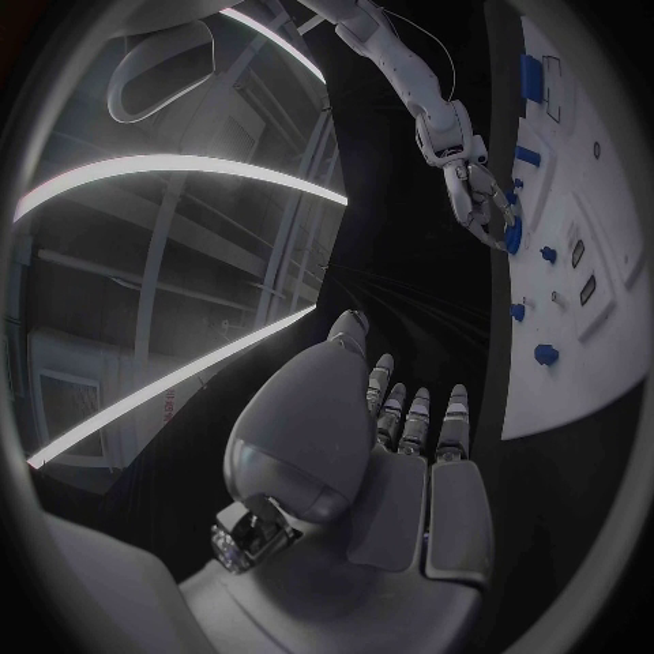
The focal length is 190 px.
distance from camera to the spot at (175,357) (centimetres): 186
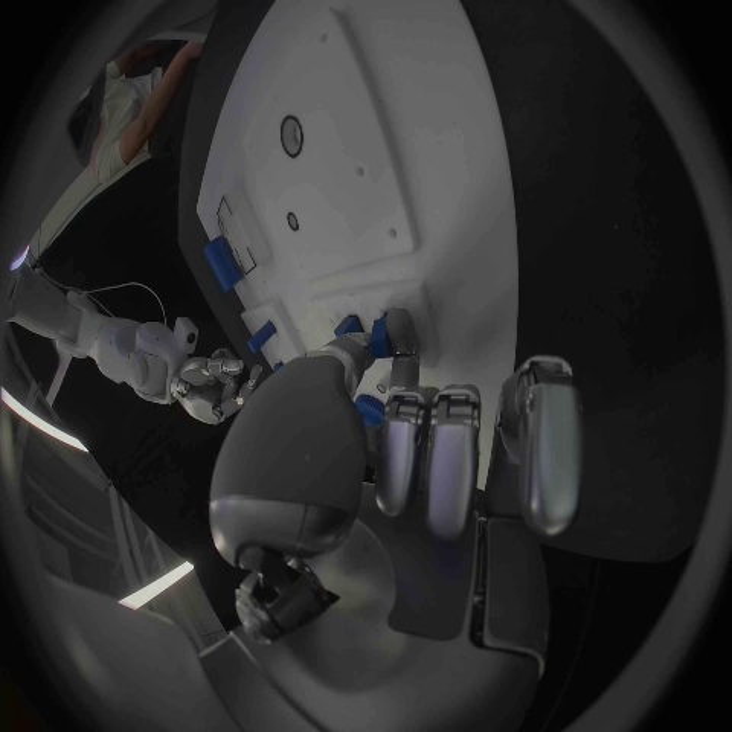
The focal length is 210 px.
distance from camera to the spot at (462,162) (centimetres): 7
